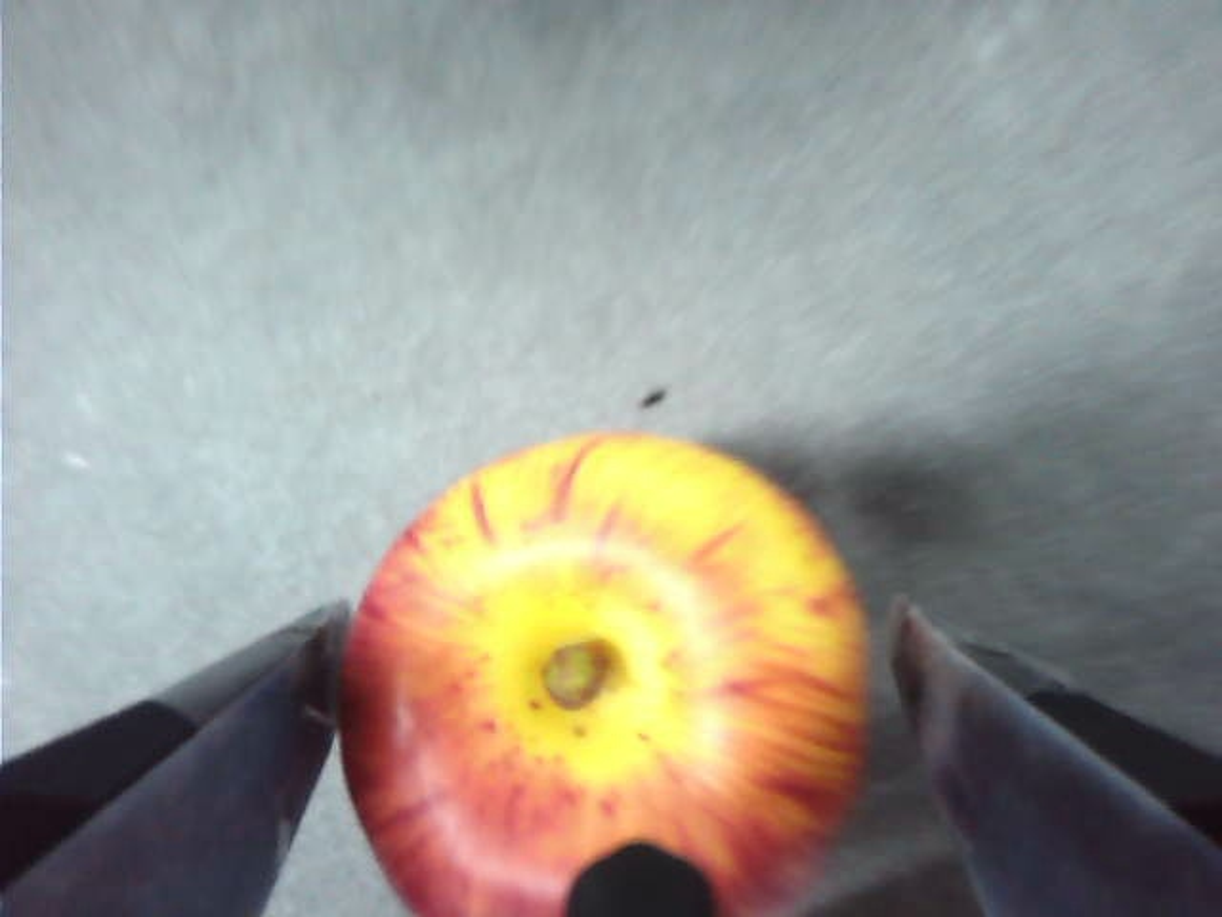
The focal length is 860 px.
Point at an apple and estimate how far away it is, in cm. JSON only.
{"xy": [600, 677], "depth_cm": 9.7}
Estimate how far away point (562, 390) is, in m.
0.166
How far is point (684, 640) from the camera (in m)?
0.096
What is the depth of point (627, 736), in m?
0.095
